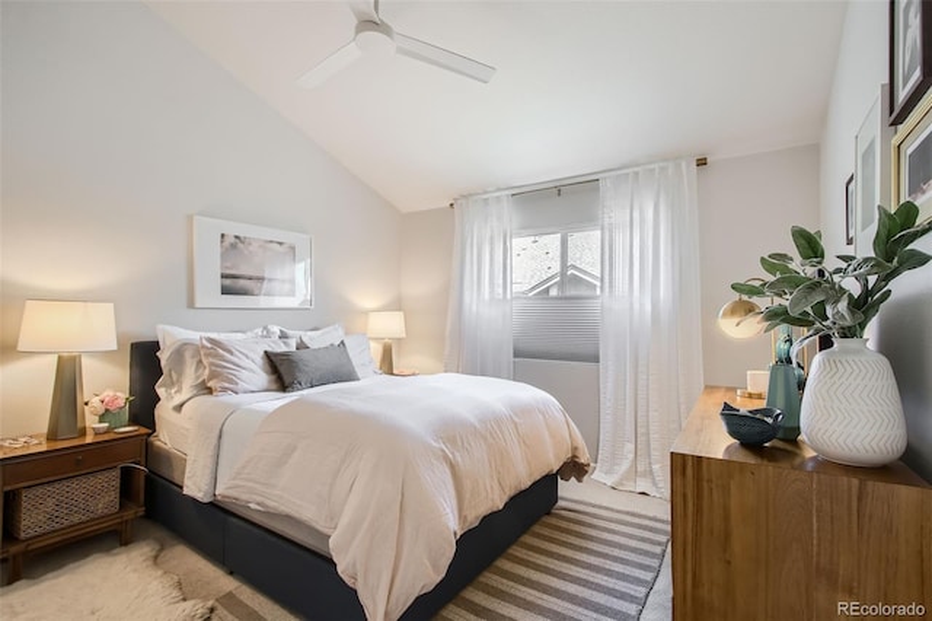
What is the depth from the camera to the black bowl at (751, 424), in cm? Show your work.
Edges: (719, 413), (780, 422)
Real span parallel to the image plane ≈ 16.9 cm
Span in pixels = √((780 - 719)² + (422 - 413)²) = 62 px
Focal length ≈ 440 px
Distance from the camera = focal length × real span / span in pixels = 440 × 16.9 / 62 = 119.9 cm
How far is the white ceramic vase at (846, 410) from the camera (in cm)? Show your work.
Edges: (853, 338), (854, 466)
Real span parallel to the image plane ≈ 29.8 cm
Span in pixels = √((854 - 853)² + (466 - 338)²) = 128 px
Distance from the camera = focal length × real span / span in pixels = 440 × 29.8 / 128 = 102.4 cm
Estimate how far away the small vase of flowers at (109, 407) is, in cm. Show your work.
Edges: (86, 406), (130, 406)
Real span parallel to the image plane ≈ 25.2 cm
Span in pixels = 130 - 86 = 44 px
Distance from the camera = focal length × real span / span in pixels = 440 × 25.2 / 44 = 252.0 cm
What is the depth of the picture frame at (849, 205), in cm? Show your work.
Edges: (849, 175), (849, 245)
Real span parallel to the image plane ≈ 31.4 cm
Span in pixels = 245 - 175 = 70 px
Distance from the camera = focal length × real span / span in pixels = 440 × 31.4 / 70 = 197.4 cm
